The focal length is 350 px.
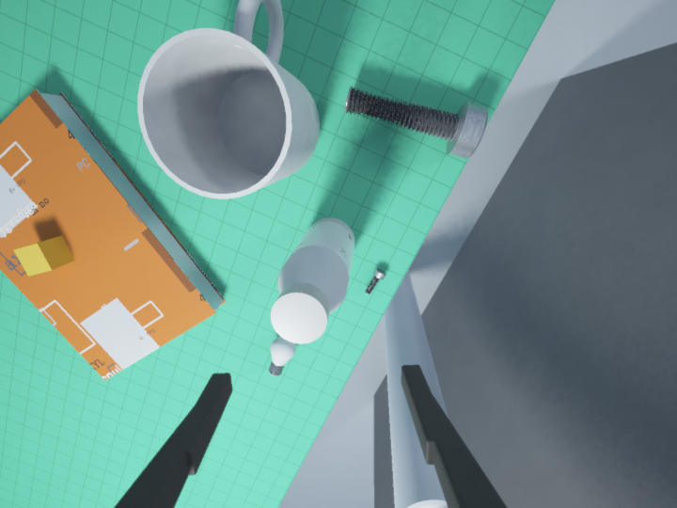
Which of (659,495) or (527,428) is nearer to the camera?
(659,495)

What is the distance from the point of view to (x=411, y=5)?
25.3 centimetres

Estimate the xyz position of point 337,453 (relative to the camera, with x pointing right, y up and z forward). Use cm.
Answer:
(-0.6, -87.6, 152.3)

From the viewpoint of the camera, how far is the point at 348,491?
1.588 m

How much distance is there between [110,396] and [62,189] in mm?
243

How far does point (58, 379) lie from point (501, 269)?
86.8 centimetres

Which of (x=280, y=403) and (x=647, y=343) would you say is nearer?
(x=280, y=403)

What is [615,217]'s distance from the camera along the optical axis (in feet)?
1.903

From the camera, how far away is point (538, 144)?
0.958 metres

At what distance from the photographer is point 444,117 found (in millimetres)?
251

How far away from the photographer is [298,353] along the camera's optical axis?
14.05 inches

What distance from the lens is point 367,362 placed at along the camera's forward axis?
136.0 cm

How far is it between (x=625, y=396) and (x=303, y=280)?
483mm

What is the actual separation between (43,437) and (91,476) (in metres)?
0.077

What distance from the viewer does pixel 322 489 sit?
1.600 metres

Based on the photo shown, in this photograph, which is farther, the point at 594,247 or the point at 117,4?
the point at 594,247

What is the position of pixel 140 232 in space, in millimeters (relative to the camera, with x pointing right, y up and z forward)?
(-173, 19, 304)
